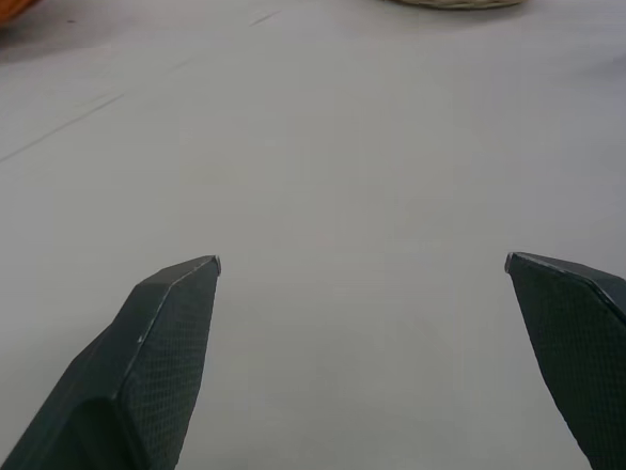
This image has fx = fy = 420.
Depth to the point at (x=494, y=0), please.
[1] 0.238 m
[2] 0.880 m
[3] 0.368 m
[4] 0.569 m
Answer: 3
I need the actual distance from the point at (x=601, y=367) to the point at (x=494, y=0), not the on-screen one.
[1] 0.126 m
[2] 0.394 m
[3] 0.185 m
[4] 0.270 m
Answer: 2
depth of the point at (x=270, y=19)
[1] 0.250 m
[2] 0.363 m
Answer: 2
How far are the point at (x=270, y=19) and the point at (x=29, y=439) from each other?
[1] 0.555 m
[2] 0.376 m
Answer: 2
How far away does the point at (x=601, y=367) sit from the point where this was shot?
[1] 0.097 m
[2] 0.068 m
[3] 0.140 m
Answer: 2
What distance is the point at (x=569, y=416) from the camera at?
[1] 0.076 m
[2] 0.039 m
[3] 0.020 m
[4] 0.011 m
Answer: 1
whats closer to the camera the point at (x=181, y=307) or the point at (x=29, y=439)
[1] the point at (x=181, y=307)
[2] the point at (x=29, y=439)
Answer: 2
